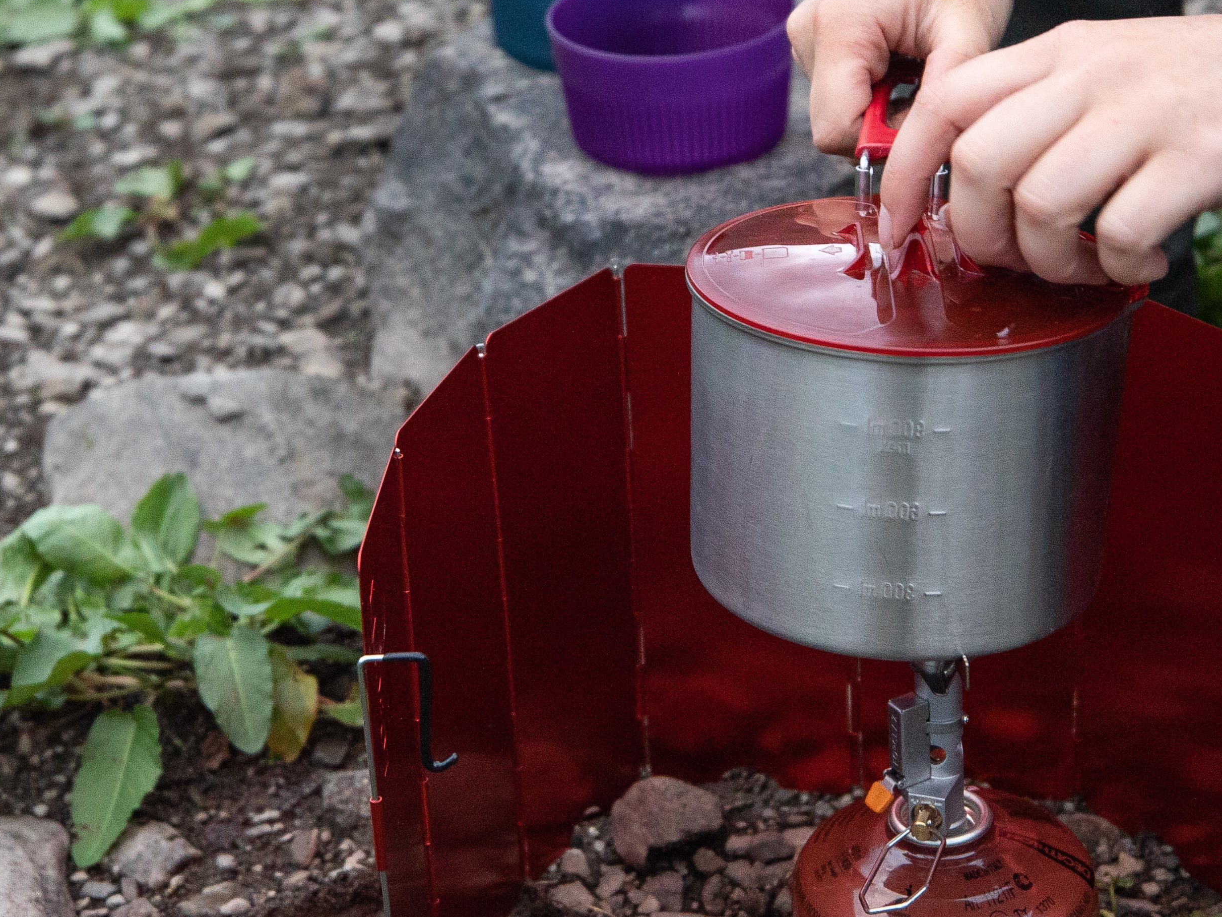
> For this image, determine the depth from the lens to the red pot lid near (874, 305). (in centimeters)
83.1 centimeters
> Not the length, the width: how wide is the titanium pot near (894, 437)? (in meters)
0.141 meters
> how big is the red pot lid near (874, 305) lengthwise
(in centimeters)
13.8 centimeters
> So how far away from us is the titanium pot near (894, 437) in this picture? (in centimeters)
81.5 centimeters
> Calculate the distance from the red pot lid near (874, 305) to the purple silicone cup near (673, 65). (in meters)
0.438 meters
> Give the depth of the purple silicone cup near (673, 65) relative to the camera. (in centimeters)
125.4 centimeters
